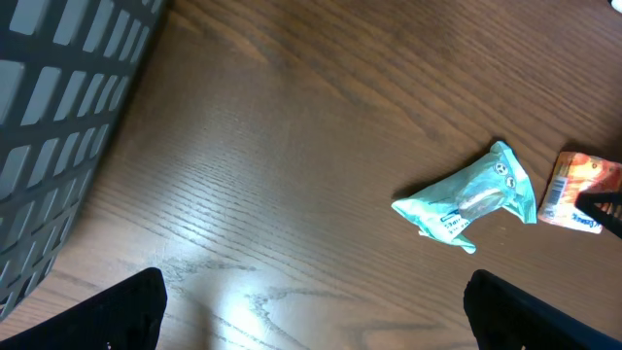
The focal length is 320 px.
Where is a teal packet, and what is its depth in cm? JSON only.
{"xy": [471, 198], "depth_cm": 28.1}
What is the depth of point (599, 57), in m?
0.312
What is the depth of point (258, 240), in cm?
30.5
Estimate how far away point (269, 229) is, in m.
0.304
